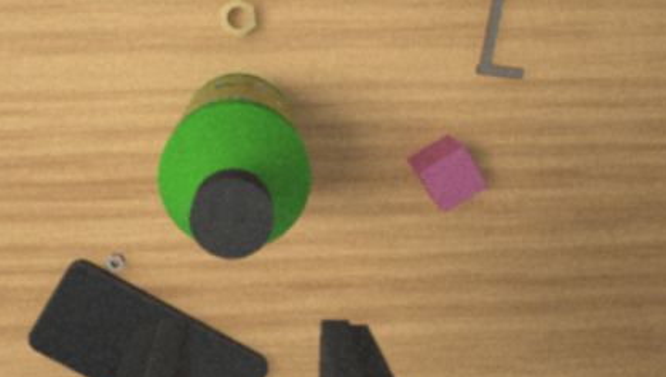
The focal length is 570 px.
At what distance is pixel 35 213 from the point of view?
0.335m

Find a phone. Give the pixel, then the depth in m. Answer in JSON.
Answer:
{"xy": [107, 325], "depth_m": 0.357}

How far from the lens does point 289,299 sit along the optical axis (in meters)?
0.379

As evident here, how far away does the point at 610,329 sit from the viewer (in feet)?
1.373

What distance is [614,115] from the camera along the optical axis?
1.212ft

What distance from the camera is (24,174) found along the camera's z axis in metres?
0.326

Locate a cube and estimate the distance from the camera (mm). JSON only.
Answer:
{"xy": [447, 173], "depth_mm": 334}

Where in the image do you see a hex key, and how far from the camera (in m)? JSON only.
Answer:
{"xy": [492, 27], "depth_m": 0.334}

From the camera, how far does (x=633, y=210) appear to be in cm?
39.2

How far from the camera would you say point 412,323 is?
0.397m

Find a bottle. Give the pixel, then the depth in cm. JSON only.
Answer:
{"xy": [235, 162], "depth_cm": 21.1}

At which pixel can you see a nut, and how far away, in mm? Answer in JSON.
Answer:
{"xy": [237, 29], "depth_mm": 308}
